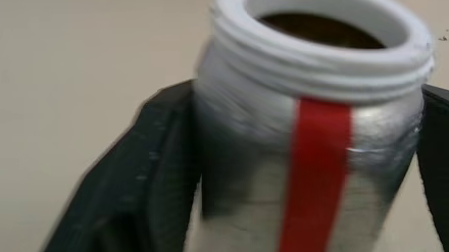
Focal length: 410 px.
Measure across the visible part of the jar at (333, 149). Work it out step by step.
Physical span: about 4.0 cm
Opposite edges: (197, 139), (413, 155)
Span in pixels = sqrt((413 - 197)^2 + (155 - 139)^2) = 217 px
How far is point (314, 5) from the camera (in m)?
0.086
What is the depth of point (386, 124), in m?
0.066
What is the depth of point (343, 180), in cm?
6.8
